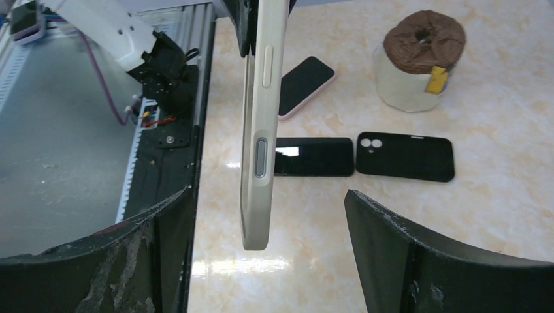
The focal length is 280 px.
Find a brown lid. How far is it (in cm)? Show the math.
Location: (424, 44)
Edges: (386, 51), (465, 32)
Span in the image = sqrt((465 - 386)^2 + (51 - 32)^2) = 81 px
True span: about 11.4 cm
Distance from the camera = focal length * true span / span in the image = 280 * 11.4 / 81 = 39.4 cm
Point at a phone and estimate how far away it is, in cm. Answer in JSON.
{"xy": [310, 76], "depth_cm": 55.2}
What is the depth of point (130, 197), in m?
0.494
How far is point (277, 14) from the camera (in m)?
0.122
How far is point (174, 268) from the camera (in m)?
0.117
